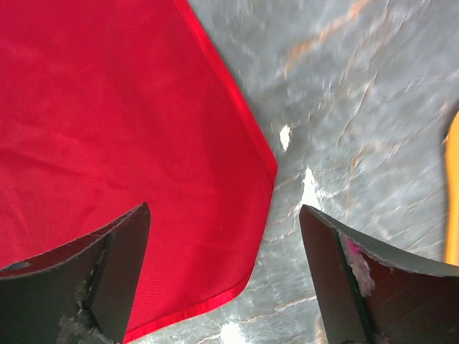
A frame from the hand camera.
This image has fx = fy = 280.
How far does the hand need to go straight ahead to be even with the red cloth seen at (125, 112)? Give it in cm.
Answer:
Still 9.3 centimeters.
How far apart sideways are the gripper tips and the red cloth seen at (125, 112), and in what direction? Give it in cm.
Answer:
Looks like 7.6 centimeters to the left.
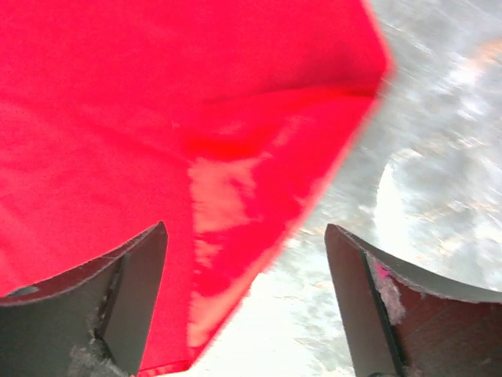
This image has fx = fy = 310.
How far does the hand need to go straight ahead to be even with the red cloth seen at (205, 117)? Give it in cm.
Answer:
Still 10.1 centimeters.
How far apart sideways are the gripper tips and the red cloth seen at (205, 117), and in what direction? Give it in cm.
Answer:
Looks like 2.9 centimeters to the left.
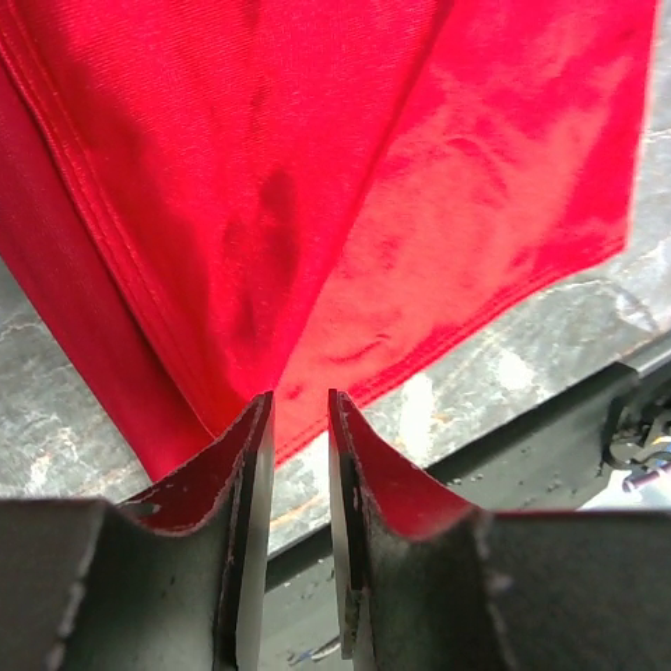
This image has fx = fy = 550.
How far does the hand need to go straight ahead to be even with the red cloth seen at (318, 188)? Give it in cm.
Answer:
Still 5.0 centimeters.
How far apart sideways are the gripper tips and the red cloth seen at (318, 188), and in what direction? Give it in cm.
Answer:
Looks like 0.5 centimeters to the right.
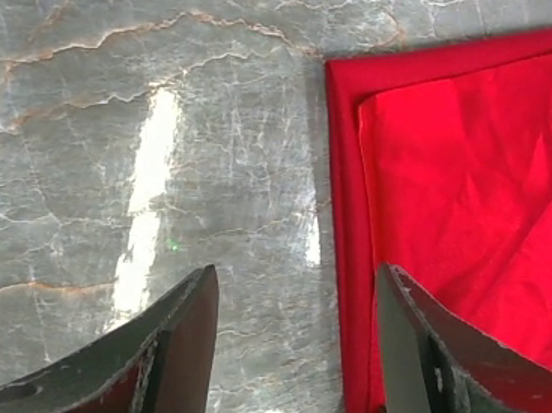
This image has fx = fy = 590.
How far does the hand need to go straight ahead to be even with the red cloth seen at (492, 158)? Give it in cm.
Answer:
Still 13.8 centimeters.
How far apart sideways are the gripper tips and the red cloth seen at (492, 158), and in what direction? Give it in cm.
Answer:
Looks like 10.3 centimeters to the right.
